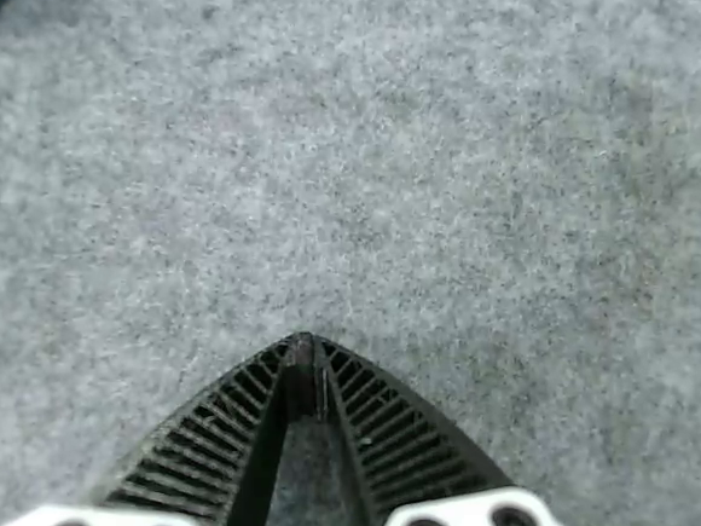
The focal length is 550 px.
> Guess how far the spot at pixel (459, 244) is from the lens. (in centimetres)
Around 13 centimetres.
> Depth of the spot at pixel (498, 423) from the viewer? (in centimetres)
It's 12 centimetres away.
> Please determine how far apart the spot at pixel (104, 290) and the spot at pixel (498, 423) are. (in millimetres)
Close to 97 millimetres.
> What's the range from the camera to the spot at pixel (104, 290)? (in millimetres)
132 millimetres.
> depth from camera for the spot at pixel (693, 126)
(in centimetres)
14 centimetres or so.
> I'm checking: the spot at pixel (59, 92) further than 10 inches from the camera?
no
